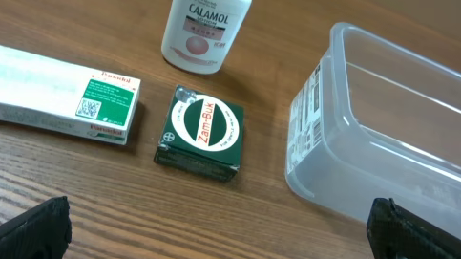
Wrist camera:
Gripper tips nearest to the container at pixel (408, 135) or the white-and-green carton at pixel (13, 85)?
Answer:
the white-and-green carton
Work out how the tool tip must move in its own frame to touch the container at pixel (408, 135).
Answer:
205 millimetres right, then 106 millimetres down, then 216 millimetres forward
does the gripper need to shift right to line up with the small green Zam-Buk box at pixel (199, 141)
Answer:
no
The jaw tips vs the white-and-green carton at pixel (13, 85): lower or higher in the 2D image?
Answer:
lower
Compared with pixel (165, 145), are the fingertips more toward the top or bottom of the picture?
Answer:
bottom
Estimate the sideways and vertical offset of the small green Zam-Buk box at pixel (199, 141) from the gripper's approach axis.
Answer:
15 millimetres left, then 54 millimetres down
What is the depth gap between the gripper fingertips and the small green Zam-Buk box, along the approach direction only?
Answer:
123 millimetres
